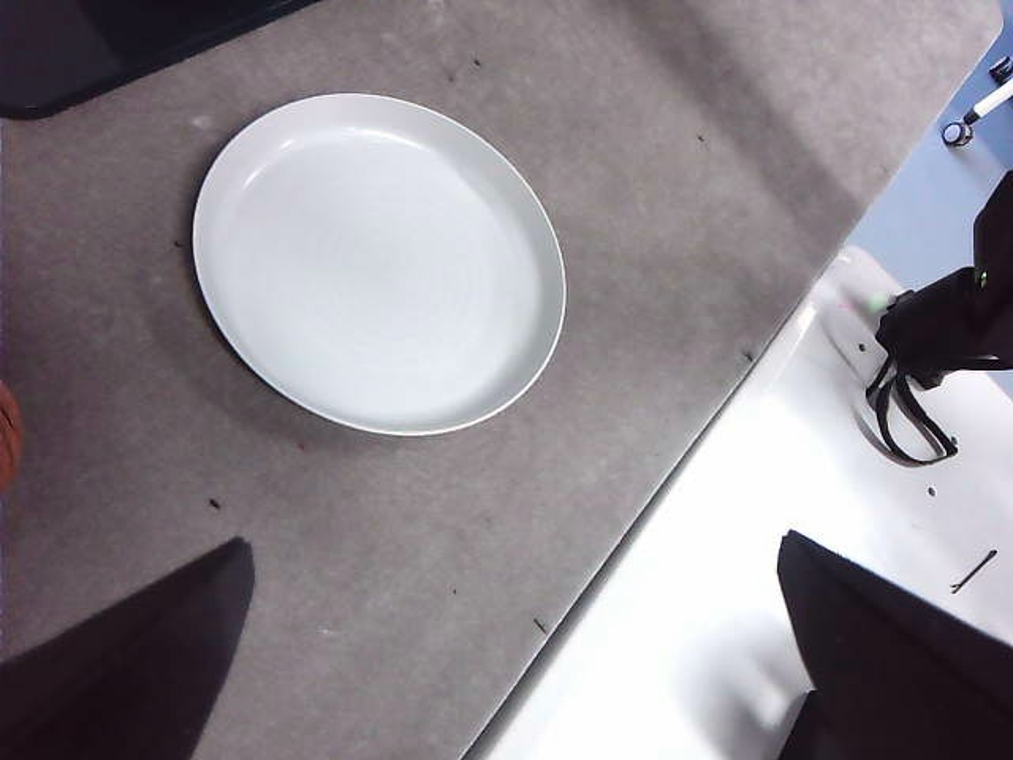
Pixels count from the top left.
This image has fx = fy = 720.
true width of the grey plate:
7.4 in
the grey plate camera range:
14.7 in
